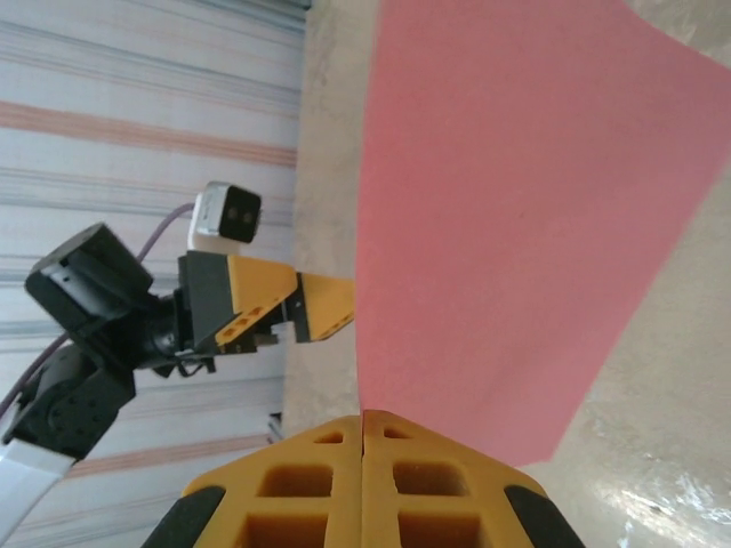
Input: Distance of point (677, 190) from the lens?
Output: 235 mm
Input: Tell me how far into the scene point (249, 491) sits, measured from the camera.
Output: 62 mm
Input: Please give distance of point (249, 491) from point (205, 117).
Output: 749 mm
Input: Guess how far point (205, 117) is from the lens.
Output: 716 mm
Input: Which sits in front relative to the camera, point (343, 323) or point (217, 353)?
Output: Point (217, 353)
Input: Camera-wise, point (67, 270) or point (32, 164), which is closer?
Output: Point (67, 270)
Input: Measure point (677, 190) to point (217, 353), straight line.
Output: 288 mm
Input: Point (32, 164) to point (343, 323), how far?
Output: 541 mm
